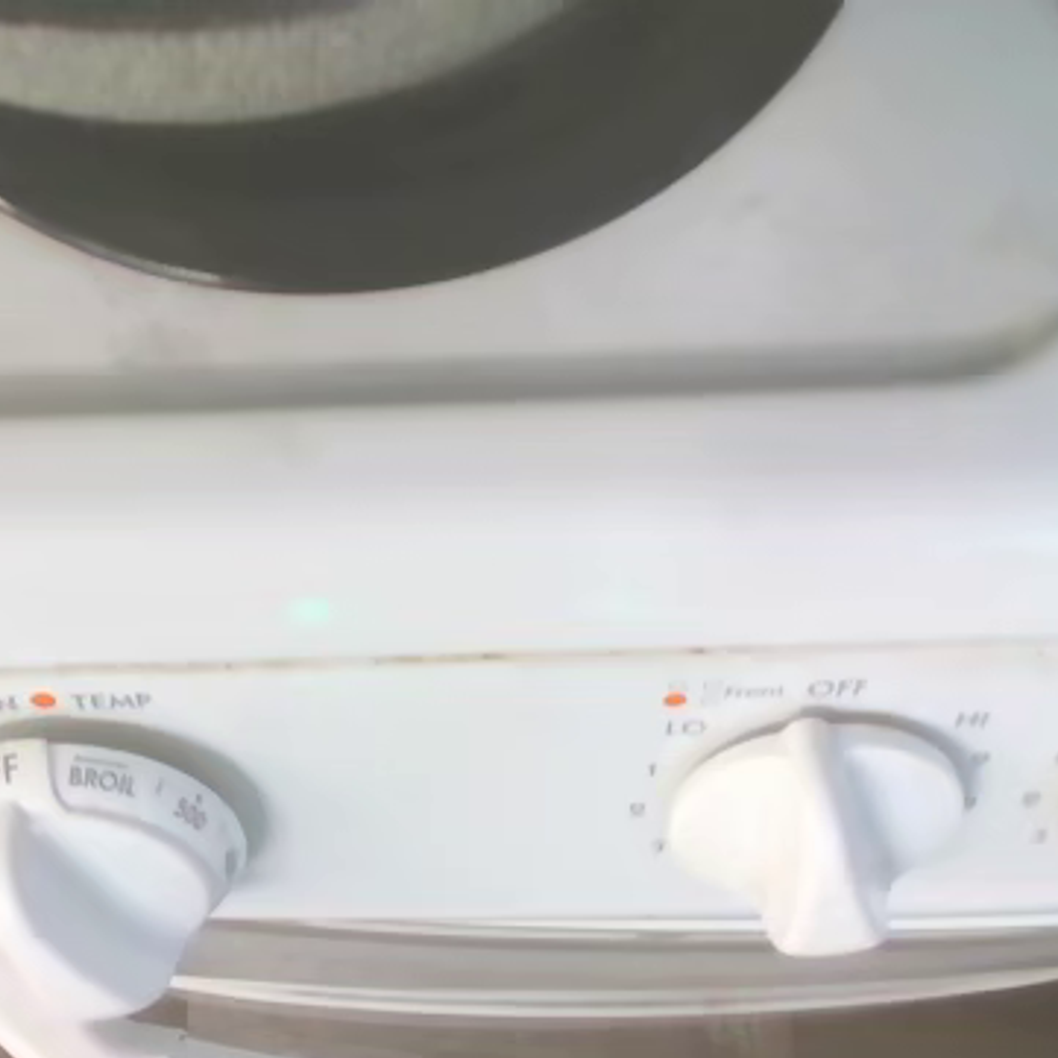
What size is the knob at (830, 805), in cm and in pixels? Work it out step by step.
Physical span ≈ 4.0 cm
Opposite edges: (751, 897), (899, 727)
Apparent span = sqrt((899 - 751)^2 + (897 - 727)^2) = 225 px
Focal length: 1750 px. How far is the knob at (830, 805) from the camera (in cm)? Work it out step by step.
Depth = focal length * physical span / apparent span = 1750 * 4.0 / 225 = 31.1 cm
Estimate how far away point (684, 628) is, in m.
0.275
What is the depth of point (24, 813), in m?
0.289
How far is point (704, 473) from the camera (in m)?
0.259
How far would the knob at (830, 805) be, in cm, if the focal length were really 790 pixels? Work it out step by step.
Depth = focal length * physical span / apparent span = 790 * 4.0 / 225 = 14.0 cm
